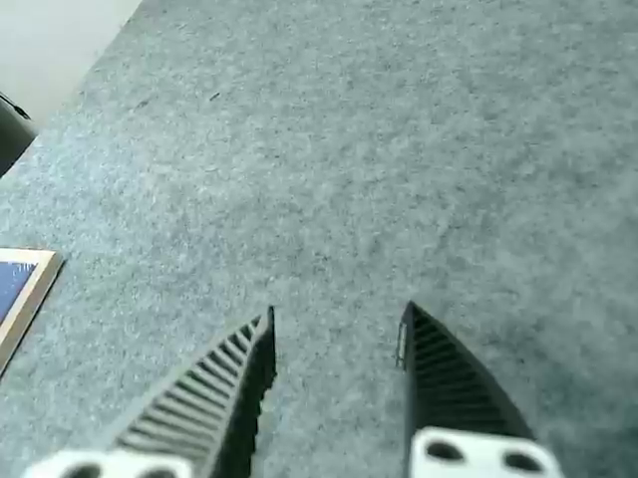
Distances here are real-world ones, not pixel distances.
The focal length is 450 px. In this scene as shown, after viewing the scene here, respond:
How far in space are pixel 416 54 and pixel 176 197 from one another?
17.0 centimetres

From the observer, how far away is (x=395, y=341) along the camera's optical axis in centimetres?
18.4

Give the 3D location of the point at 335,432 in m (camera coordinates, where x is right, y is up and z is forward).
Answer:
(0.006, -0.075, 0.174)

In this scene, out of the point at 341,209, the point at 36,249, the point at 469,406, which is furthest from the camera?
the point at 36,249

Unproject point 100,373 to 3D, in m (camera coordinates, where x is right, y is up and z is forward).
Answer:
(-0.112, -0.069, 0.233)

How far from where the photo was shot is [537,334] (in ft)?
0.542

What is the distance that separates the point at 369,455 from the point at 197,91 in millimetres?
280

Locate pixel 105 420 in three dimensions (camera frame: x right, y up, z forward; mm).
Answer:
(-102, -87, 216)

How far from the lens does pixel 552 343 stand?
16.2 centimetres

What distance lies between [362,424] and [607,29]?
22.5 cm

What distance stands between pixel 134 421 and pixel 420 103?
215 mm

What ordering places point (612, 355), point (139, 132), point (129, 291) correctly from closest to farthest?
point (612, 355) < point (129, 291) < point (139, 132)

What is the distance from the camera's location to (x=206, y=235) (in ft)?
0.839

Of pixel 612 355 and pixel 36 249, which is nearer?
pixel 612 355

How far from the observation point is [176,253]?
258mm

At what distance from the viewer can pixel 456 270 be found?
0.189 metres

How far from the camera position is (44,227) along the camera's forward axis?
1.056 ft

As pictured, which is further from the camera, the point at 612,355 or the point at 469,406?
the point at 612,355

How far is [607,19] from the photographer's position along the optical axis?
0.230 metres

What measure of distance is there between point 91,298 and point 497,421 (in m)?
0.246

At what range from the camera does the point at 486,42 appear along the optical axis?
9.96 inches

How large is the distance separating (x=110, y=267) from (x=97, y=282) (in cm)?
1.1

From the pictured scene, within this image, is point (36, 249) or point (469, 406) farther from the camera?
point (36, 249)
